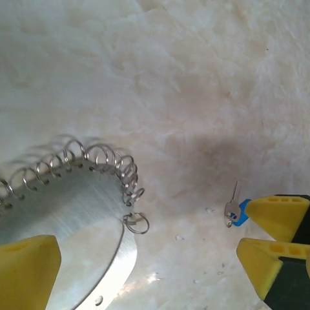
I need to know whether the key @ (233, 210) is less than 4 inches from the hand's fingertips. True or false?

False

